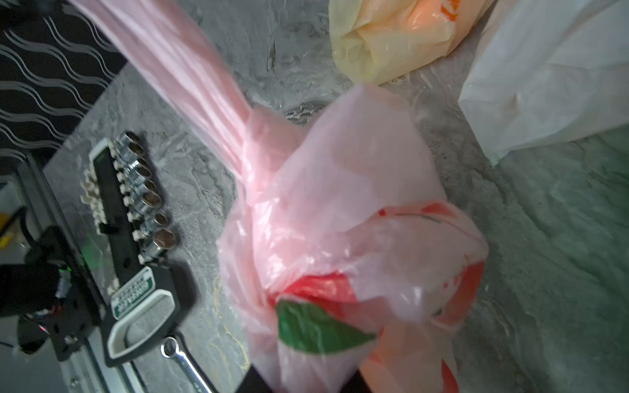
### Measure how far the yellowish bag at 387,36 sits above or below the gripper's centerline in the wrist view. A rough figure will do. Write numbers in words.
twelve centimetres up

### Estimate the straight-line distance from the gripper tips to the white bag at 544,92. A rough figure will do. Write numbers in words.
twenty-two centimetres

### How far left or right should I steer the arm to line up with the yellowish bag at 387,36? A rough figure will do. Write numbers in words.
nine centimetres to the right

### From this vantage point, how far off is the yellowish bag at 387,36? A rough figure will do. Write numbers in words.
twenty-four centimetres

